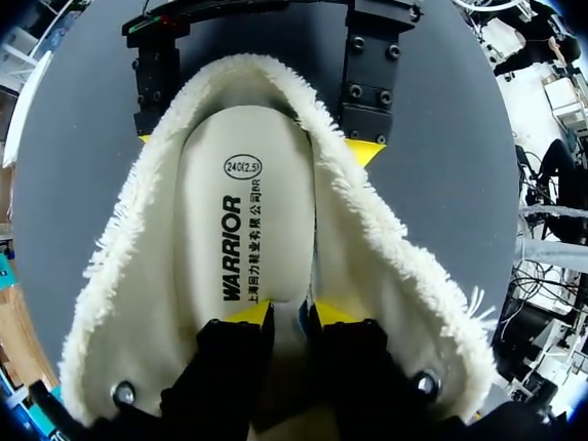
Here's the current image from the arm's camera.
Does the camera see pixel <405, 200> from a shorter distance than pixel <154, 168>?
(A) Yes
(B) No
(B) No

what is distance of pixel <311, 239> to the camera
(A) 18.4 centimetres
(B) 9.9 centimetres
(B) 9.9 centimetres

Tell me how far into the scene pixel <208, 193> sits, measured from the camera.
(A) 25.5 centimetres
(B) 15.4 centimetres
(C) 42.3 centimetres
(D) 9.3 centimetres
(D) 9.3 centimetres

